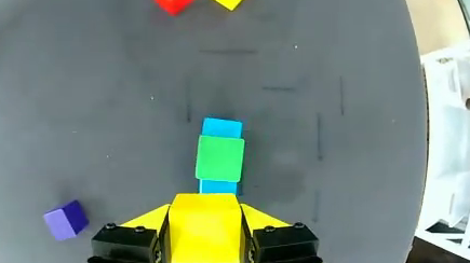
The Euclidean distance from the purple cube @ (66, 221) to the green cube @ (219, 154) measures 16 cm.
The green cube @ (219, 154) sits 15 cm from the camera.
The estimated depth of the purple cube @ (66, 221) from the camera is 16 cm.
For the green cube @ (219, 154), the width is 3 cm.
